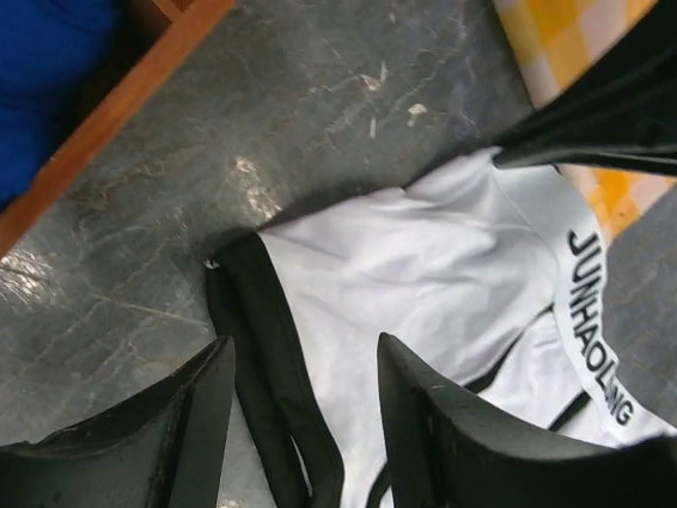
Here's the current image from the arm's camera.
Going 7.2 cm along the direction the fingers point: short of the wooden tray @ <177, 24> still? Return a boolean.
False
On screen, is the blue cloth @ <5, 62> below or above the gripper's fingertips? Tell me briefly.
In the photo, the blue cloth @ <5, 62> is above the gripper's fingertips.
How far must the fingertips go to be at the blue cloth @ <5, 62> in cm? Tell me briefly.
Looks like 10.6 cm.
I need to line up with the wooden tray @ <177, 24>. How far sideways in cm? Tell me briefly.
Roughly 3.1 cm left.
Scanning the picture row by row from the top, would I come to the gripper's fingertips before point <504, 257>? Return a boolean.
False.
